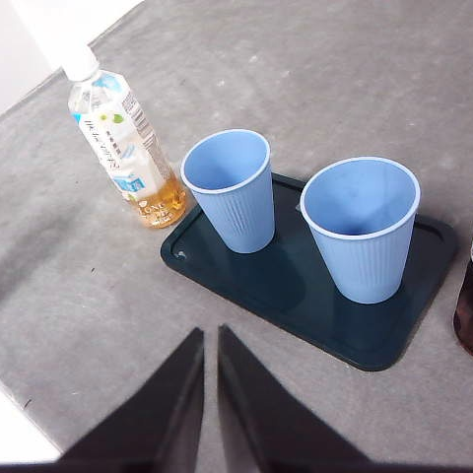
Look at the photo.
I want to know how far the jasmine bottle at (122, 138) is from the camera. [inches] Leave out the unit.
17.4
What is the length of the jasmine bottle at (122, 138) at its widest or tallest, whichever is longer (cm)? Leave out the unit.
20.6
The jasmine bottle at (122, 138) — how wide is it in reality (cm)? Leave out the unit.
6.4
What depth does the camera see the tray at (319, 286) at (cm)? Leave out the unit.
41.0
